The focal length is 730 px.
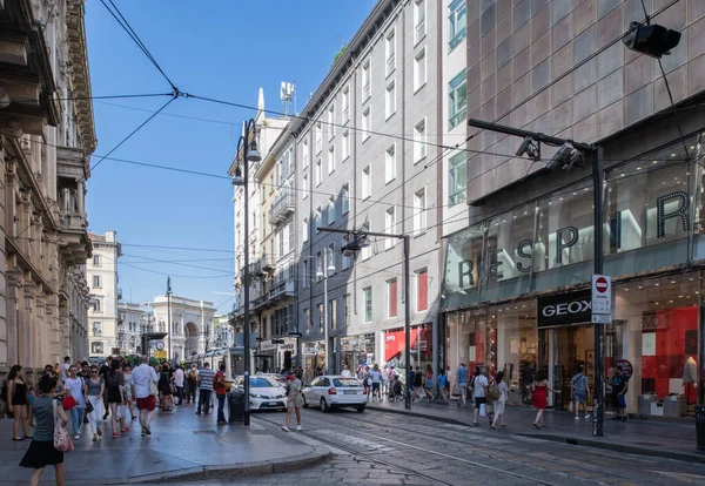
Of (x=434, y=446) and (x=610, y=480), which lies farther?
(x=434, y=446)

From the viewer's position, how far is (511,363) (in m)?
27.8

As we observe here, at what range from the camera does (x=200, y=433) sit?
1694cm

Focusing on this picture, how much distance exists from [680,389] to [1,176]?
18.9 meters

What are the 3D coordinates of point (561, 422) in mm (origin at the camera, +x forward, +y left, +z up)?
(21094, -6002, -5157)

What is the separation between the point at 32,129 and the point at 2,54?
3.50 meters

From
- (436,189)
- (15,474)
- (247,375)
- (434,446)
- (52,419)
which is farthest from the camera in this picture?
(436,189)

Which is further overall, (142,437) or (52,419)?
(142,437)

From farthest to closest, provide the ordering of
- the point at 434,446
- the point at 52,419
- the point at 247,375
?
1. the point at 247,375
2. the point at 434,446
3. the point at 52,419

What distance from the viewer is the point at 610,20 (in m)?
21.3

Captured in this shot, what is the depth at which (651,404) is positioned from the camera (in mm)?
20672

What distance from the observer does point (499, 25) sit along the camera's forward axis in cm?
2741

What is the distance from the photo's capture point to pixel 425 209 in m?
34.7

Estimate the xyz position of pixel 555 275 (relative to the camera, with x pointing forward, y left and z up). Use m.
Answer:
(24.73, -6.84, -1.09)

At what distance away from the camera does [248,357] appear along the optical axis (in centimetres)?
2169

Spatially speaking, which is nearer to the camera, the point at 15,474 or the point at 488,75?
the point at 15,474

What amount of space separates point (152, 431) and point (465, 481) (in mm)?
9390

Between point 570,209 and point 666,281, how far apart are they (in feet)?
15.8

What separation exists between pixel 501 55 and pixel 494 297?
917 centimetres

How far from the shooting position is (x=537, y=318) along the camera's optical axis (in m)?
25.7

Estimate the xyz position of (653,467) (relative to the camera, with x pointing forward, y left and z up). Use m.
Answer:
(12.60, -5.18, -3.87)

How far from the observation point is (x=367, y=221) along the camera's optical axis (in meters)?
42.6

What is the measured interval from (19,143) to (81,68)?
20.8 m
